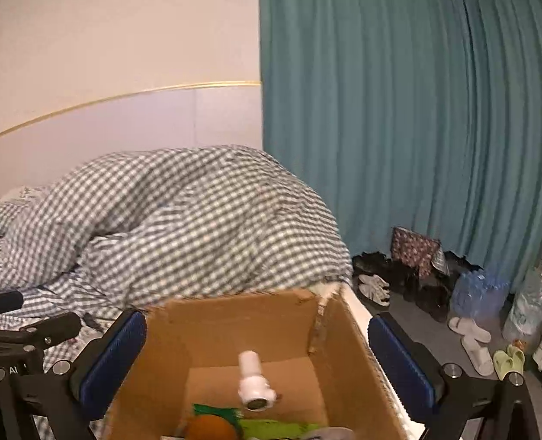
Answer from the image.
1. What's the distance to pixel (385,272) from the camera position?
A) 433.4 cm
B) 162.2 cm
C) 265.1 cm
B)
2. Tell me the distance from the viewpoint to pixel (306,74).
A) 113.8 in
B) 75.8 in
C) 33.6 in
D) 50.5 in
D)
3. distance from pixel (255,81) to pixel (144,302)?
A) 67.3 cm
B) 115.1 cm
B)
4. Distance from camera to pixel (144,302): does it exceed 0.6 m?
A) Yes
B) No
B)
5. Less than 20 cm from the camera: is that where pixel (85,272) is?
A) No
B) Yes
A)
